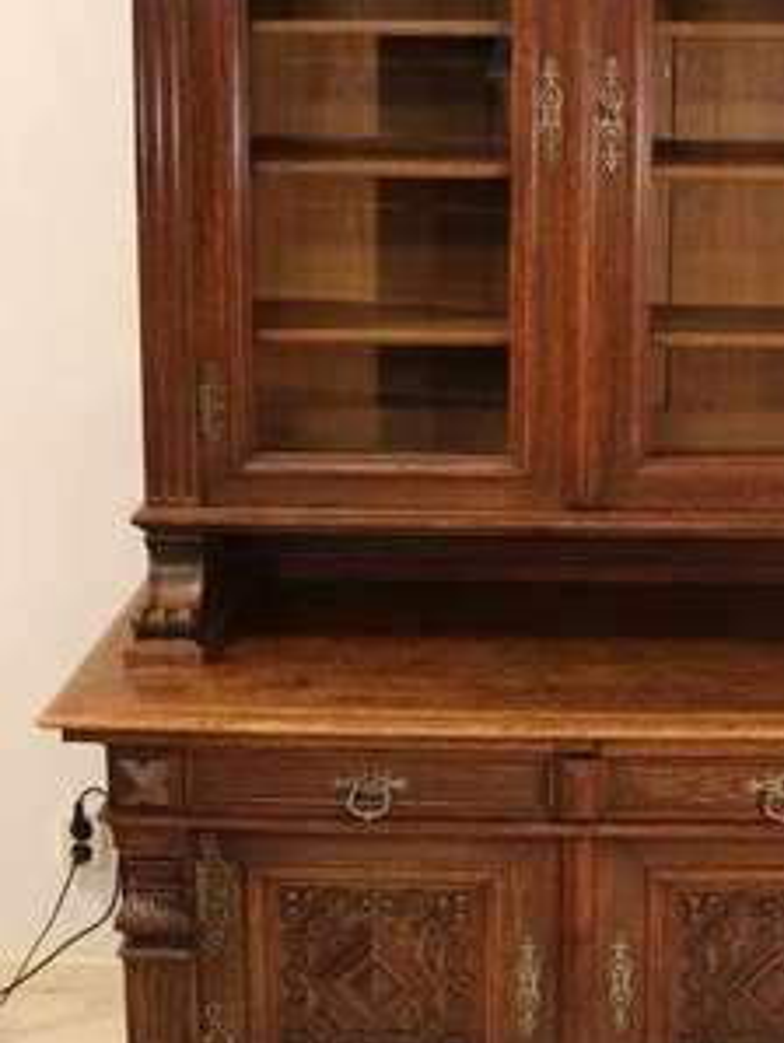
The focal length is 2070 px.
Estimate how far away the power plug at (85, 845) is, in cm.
323.4
